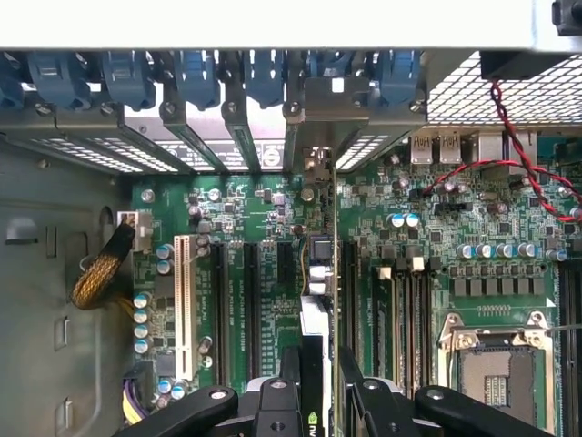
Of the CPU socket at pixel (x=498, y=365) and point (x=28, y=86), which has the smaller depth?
point (x=28, y=86)

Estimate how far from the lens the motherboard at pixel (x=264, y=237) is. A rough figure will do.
23 cm

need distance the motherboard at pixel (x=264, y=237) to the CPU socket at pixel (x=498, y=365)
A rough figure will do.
17 cm

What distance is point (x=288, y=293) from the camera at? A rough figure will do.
23 cm

